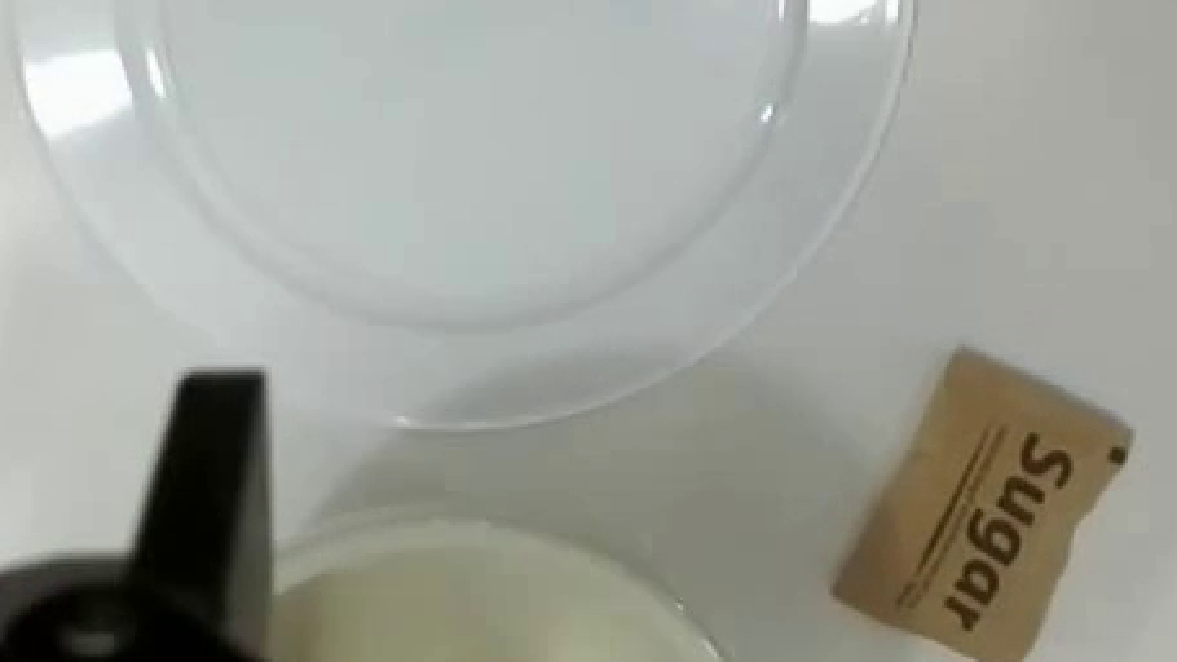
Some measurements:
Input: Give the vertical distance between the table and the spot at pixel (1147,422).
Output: 0.0 centimeters
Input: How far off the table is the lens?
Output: 40.3 centimeters
